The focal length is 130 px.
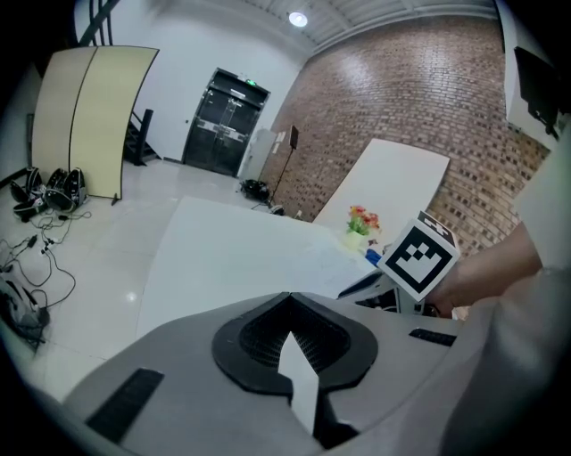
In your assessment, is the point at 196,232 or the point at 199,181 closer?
the point at 196,232

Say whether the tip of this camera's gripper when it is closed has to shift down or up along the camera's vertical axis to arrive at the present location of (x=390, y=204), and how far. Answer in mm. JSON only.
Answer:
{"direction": "up", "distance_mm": 242}

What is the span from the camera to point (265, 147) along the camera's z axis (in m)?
3.675

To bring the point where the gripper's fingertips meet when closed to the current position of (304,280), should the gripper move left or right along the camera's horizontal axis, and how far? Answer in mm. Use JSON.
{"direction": "right", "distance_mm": 26}

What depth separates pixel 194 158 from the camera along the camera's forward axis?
3628mm

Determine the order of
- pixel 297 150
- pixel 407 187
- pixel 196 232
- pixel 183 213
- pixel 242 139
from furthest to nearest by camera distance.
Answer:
pixel 242 139 → pixel 297 150 → pixel 407 187 → pixel 183 213 → pixel 196 232

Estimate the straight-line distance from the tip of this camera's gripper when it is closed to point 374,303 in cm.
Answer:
13.1

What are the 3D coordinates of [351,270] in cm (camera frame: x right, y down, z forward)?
(19.5, 13.8, 38.6)

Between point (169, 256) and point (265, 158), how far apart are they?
427.1 centimetres

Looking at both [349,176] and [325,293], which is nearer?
[325,293]

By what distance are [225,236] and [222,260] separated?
7.5cm

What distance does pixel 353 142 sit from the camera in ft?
5.122

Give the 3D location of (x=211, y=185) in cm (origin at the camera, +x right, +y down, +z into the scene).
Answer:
(-182.6, -97.1, 292.0)

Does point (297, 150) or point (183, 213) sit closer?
point (183, 213)

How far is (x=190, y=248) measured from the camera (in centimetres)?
20.9

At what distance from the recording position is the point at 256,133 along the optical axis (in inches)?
159.17

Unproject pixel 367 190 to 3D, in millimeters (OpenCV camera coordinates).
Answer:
(778, -355, 1199)

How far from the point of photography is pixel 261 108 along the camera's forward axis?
11.998 feet

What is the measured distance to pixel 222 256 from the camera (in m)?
0.231

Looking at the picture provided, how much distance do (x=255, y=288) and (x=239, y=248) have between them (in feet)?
0.335

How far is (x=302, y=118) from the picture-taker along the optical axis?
263.1cm

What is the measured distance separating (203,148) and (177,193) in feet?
9.181

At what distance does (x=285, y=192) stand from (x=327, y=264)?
2.520 m

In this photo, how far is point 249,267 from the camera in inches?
9.31

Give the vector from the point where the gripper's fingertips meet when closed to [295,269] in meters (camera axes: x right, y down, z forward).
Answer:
(0.009, 0.043, 0.179)

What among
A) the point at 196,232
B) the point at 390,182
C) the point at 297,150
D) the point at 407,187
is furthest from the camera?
the point at 297,150

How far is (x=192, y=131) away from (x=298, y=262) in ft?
16.882
